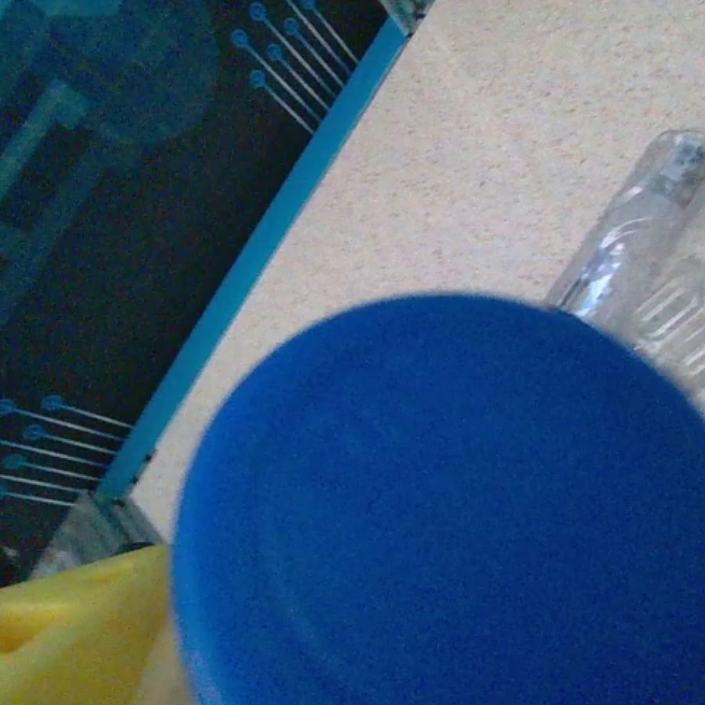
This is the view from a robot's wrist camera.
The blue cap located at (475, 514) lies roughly 3.8 cm from the fingertips.
